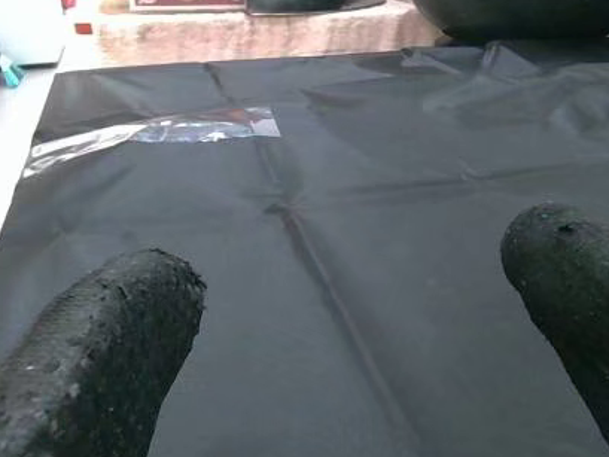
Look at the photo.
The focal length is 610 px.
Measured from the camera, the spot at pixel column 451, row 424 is 190mm away.
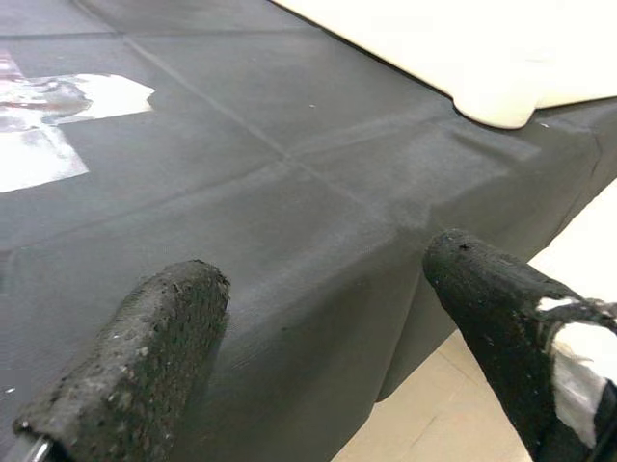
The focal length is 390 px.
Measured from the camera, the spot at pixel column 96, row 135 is 175mm away.
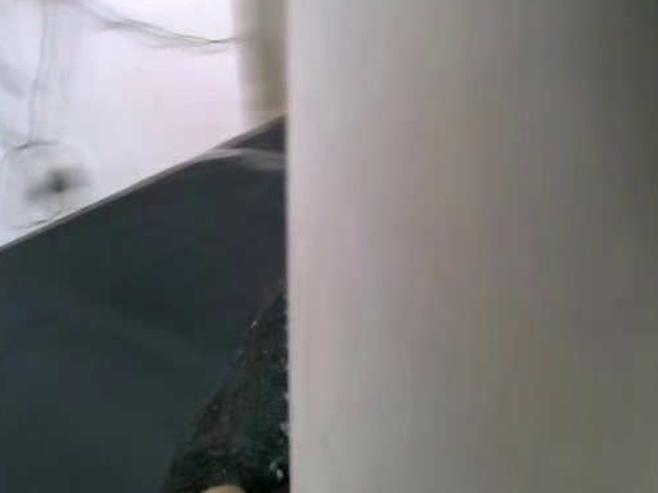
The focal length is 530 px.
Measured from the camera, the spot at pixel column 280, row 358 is 71mm away.
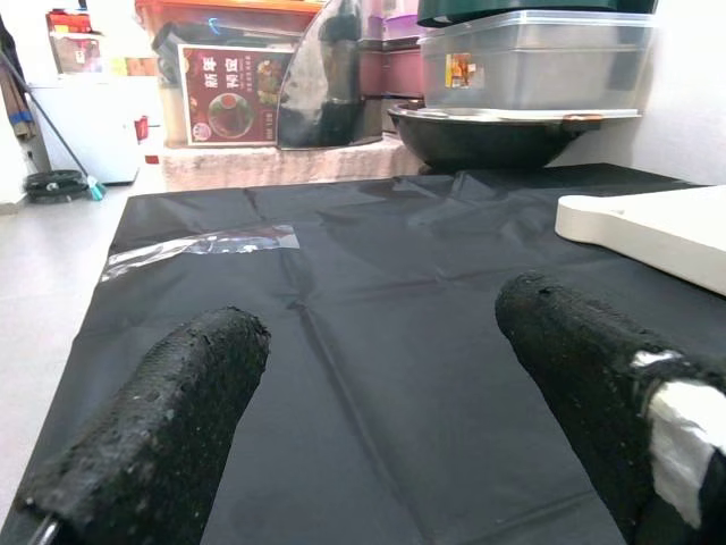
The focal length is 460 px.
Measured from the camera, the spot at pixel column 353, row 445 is 207mm away.
